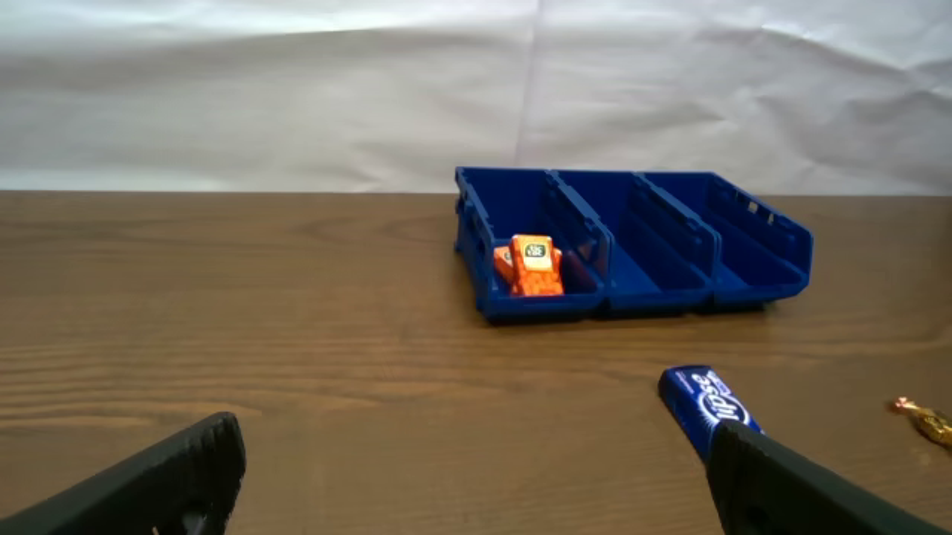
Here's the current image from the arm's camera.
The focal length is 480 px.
Compared with the fingertips, the blue tray at [673, 242] sits off to the side by 17.1 cm right.
In the left-right direction, the orange box at [537, 262] is displaced from the claw by 4.1 cm right.
